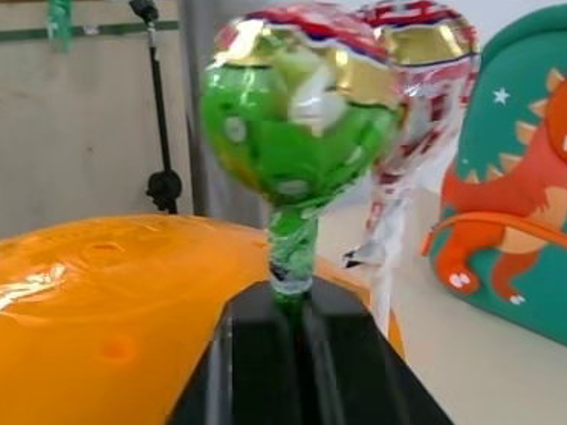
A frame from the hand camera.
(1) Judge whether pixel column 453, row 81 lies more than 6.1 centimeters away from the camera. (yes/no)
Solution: yes
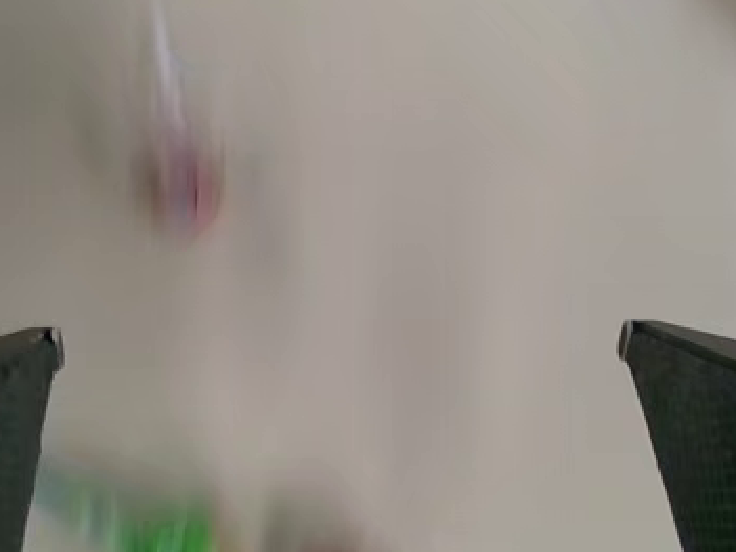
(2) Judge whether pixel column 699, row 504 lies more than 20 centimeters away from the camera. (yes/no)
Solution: no
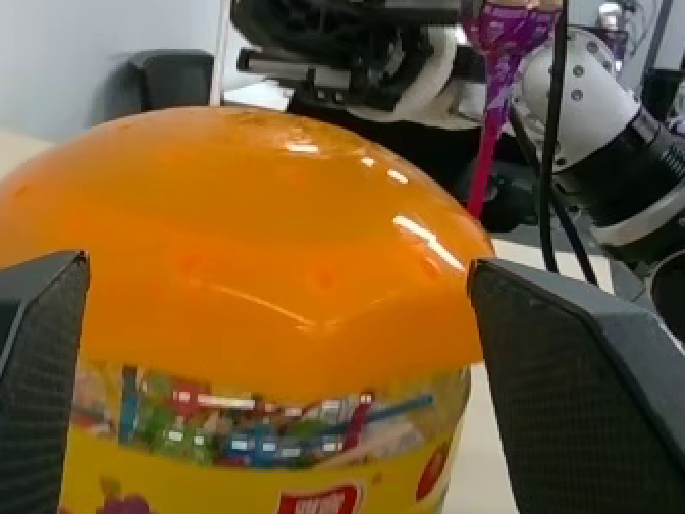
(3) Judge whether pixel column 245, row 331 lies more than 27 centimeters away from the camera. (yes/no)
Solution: no
